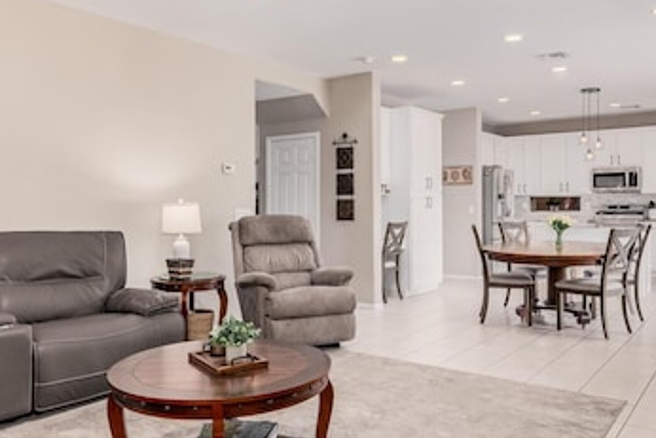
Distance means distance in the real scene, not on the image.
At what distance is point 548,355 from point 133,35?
4177mm

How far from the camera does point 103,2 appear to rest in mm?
4290

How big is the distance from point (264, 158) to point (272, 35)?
2871mm

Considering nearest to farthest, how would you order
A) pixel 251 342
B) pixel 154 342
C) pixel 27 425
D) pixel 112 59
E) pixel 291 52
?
1. pixel 251 342
2. pixel 27 425
3. pixel 154 342
4. pixel 112 59
5. pixel 291 52

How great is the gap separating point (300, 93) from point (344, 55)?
1.07 m

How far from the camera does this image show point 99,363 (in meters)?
3.55

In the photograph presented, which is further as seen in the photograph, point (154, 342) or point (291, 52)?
point (291, 52)

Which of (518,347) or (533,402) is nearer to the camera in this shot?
(533,402)

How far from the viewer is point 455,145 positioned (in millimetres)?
9169

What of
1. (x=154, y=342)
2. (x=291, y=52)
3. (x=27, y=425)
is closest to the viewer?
(x=27, y=425)

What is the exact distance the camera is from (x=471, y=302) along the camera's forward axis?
281 inches

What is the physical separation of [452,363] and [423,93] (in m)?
4.33

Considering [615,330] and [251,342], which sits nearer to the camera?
[251,342]

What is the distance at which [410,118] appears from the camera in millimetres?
7691

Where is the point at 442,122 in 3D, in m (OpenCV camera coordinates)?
(1.79, -1.51, 9.21)

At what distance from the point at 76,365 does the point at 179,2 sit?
101 inches

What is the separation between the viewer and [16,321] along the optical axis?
11.1ft

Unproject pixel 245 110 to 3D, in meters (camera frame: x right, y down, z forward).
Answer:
(-0.81, -1.07, 5.86)

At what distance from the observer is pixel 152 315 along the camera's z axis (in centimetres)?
394

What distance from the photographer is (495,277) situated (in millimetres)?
5923

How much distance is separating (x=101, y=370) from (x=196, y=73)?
2.86 meters

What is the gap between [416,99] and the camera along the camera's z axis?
820 centimetres

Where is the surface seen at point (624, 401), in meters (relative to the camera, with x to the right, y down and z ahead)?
(1.77, 1.09, 3.56)
